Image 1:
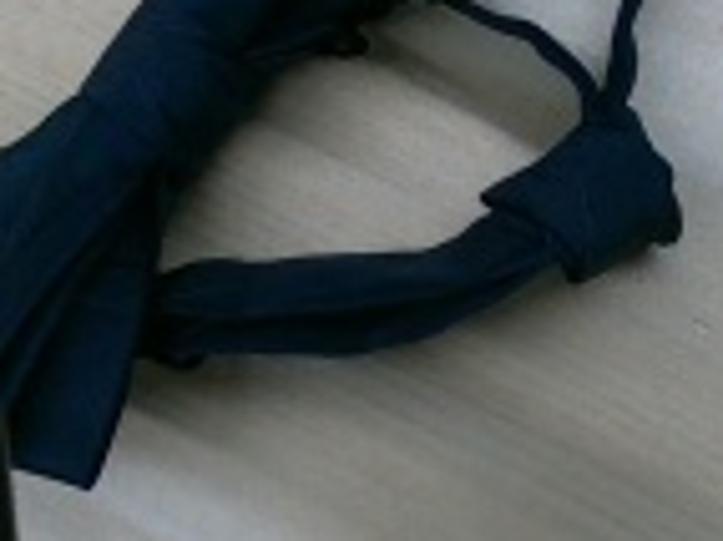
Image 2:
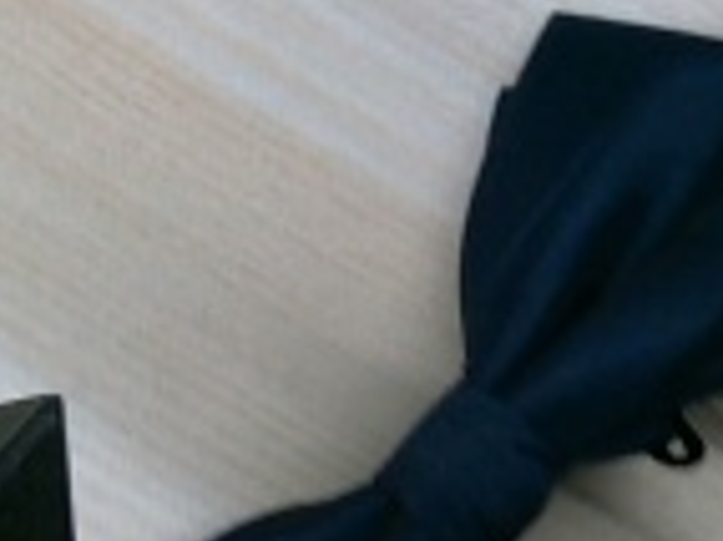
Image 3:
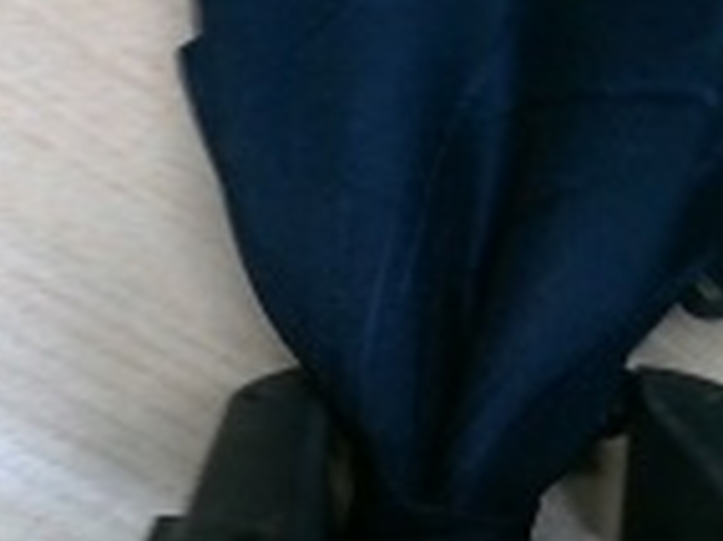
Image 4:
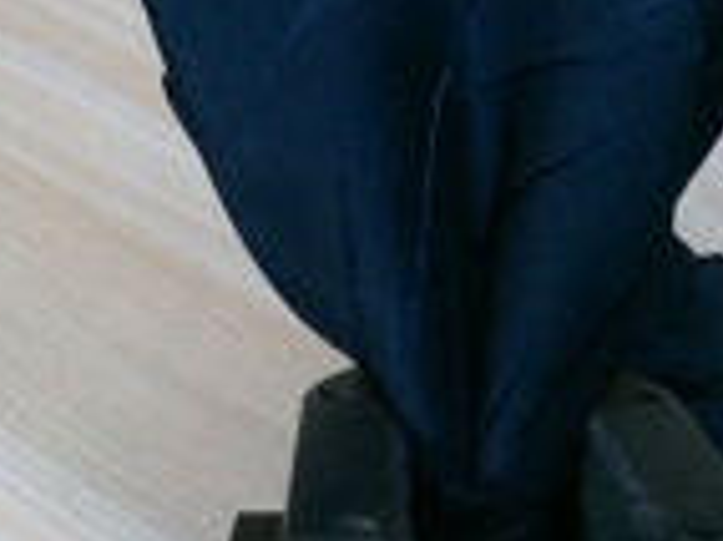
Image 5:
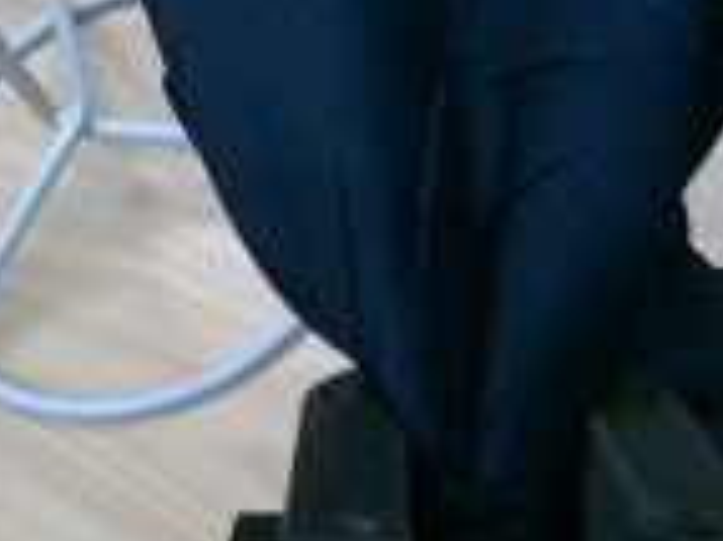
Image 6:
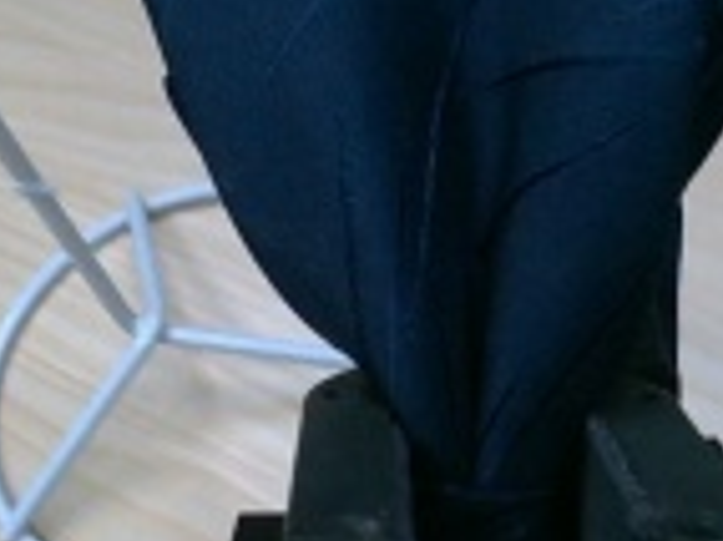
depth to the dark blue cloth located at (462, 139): 3 inches.
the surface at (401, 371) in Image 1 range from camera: 6 inches.
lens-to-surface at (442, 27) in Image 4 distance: 3 inches.
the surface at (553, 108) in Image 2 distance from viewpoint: 5 inches.
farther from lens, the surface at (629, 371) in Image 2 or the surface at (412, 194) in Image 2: The surface at (412, 194) in Image 2.
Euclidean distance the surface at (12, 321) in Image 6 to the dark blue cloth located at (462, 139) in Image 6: 11 inches.
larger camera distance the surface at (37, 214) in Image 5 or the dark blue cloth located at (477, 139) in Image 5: The surface at (37, 214) in Image 5.
